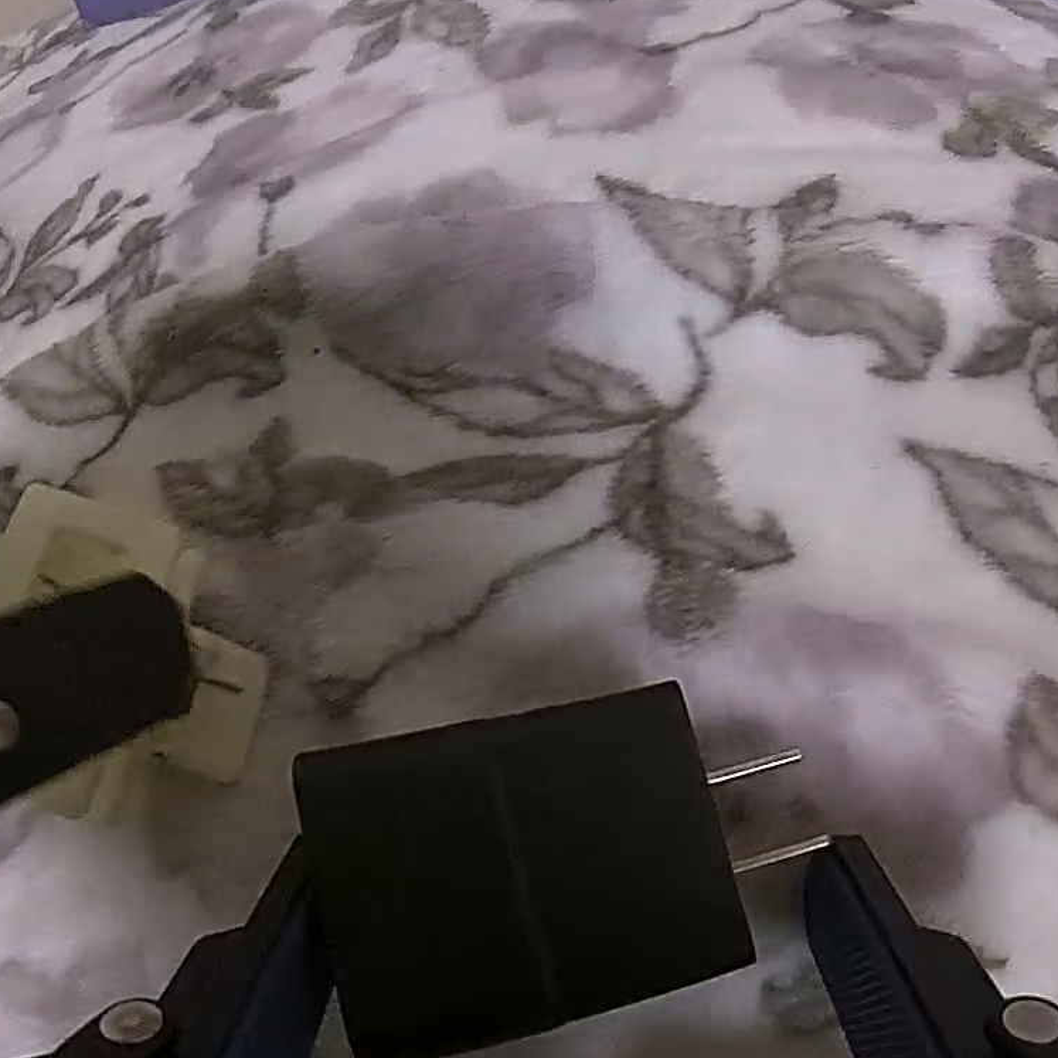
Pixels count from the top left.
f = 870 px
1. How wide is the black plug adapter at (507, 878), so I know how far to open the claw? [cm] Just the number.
5.1
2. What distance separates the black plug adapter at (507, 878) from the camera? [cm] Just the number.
10.3
